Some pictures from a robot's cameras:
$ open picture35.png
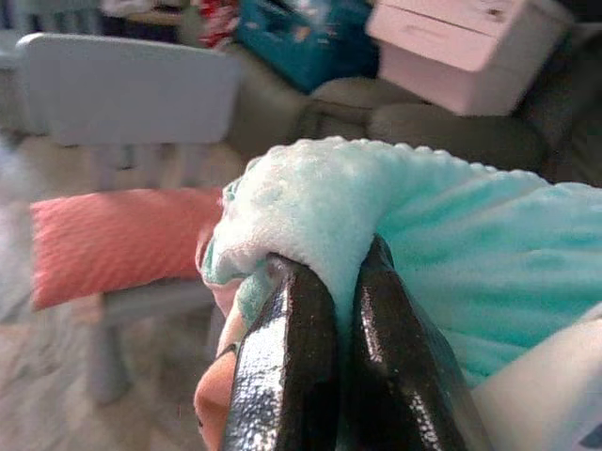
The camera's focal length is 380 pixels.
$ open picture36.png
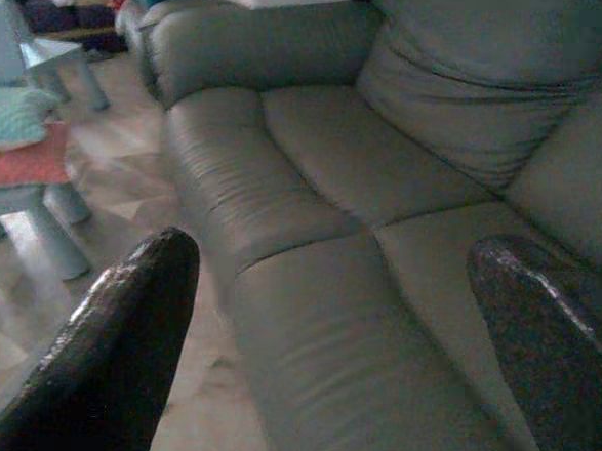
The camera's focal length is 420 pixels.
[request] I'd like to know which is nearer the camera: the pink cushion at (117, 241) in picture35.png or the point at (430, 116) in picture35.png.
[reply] the pink cushion at (117, 241) in picture35.png
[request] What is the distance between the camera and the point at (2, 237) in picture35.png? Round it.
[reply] roughly 44 inches
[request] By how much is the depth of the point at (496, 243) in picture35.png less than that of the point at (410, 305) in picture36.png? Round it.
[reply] 19 inches
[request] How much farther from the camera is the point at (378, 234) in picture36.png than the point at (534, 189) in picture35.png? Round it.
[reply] 23 inches
